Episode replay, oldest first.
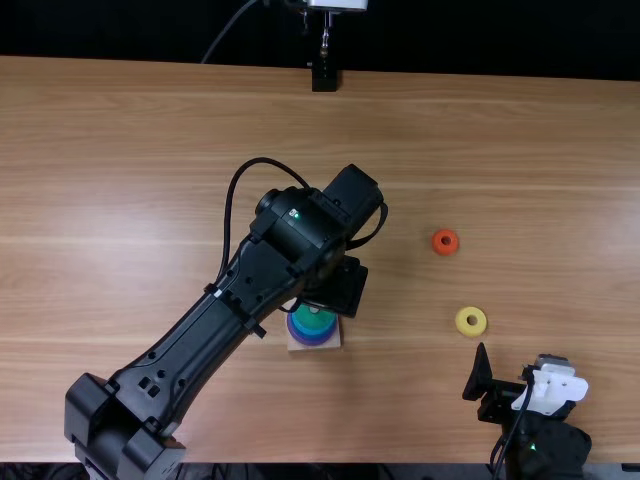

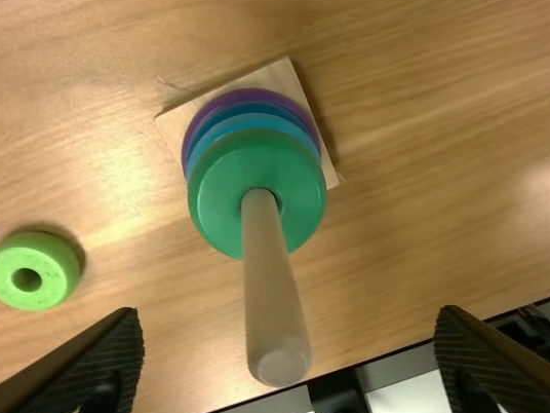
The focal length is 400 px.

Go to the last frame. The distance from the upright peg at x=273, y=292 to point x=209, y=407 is 290 millimeters.
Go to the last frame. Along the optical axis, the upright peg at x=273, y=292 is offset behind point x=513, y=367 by 36 millimeters.
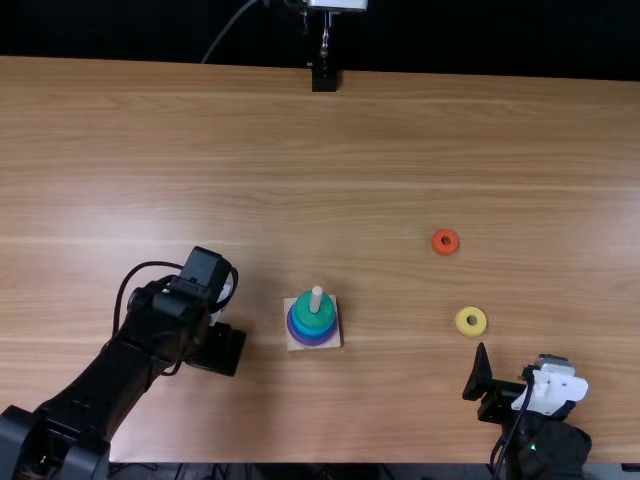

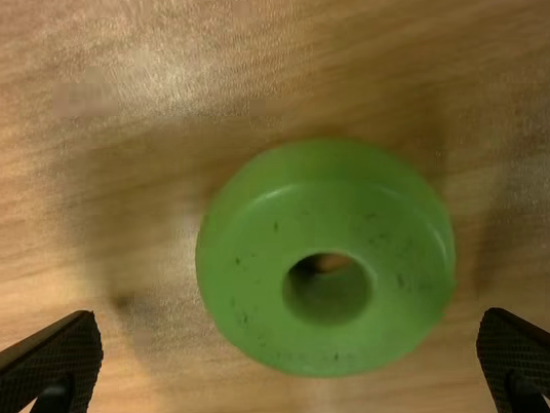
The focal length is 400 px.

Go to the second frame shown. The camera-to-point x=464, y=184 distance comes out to 283 millimeters.
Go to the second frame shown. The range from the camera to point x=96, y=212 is 264 millimeters.
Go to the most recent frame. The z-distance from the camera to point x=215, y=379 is 117 millimeters.
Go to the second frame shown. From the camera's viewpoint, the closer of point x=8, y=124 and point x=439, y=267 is point x=8, y=124.
